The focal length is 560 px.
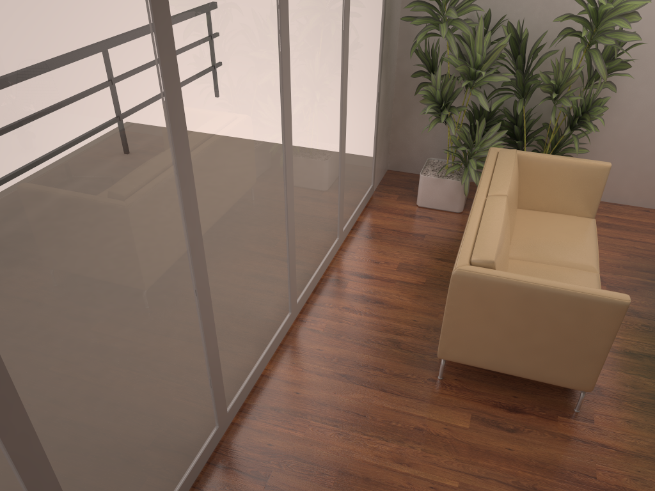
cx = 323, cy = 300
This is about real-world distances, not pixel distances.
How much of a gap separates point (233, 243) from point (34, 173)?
1263mm

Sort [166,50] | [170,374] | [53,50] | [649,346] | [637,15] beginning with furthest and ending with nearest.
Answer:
[637,15] > [649,346] > [170,374] > [166,50] > [53,50]

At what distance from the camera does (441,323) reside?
3.84 m

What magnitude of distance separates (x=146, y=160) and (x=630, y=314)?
345 centimetres

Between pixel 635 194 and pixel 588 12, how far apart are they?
1839 millimetres

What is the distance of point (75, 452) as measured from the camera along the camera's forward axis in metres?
1.87

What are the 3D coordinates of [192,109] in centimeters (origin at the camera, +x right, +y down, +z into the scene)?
(-49, -72, 212)

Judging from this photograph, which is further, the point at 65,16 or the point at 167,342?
the point at 167,342

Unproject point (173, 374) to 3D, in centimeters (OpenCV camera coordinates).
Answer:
(-64, 32, 239)

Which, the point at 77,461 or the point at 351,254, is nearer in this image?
the point at 77,461

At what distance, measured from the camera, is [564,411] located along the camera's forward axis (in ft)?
10.6

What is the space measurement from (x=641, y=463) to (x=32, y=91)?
3.14 m

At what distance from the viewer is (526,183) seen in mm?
4252

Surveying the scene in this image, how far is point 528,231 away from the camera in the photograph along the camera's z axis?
4.02 m

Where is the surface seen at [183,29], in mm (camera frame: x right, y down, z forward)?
(-483, -942, 1959)

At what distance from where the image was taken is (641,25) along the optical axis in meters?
4.42

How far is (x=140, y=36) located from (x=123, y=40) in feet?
0.29

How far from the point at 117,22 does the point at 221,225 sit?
1019 mm

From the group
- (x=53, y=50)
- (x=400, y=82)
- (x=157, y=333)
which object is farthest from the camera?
(x=400, y=82)

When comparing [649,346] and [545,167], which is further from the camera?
[545,167]

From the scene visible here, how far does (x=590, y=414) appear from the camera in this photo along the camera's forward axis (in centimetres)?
320

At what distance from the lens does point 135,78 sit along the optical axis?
5.81 ft

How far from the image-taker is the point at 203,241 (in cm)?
240
